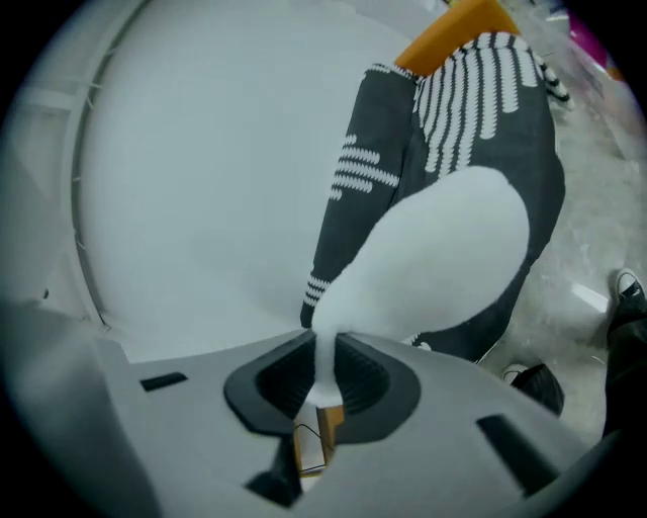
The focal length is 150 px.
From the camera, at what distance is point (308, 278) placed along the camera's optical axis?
837 mm

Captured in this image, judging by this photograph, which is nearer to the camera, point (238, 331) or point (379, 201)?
point (379, 201)

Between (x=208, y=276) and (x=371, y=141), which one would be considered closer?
(x=371, y=141)

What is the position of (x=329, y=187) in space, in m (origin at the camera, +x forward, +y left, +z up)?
(0.717, -0.019, 0.332)

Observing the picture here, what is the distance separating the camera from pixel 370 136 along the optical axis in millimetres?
572

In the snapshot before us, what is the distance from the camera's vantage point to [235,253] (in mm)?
747

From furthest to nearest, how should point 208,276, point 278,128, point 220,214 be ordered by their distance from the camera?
point 208,276 → point 220,214 → point 278,128

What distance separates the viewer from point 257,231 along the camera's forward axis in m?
0.732

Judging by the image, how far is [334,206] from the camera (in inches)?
27.66

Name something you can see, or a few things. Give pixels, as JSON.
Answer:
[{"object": "white fabric", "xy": [445, 253]}]

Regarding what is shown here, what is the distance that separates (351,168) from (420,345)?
740mm

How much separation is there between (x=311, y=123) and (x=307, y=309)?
98.5 centimetres

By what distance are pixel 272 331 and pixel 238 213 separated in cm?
79.9

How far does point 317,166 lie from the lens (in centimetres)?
67.0

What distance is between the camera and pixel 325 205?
0.747 meters

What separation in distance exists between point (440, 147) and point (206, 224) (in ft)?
3.521

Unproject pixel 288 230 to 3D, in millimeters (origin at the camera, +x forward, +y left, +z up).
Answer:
(761, 187, 126)

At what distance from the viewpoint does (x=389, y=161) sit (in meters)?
0.601
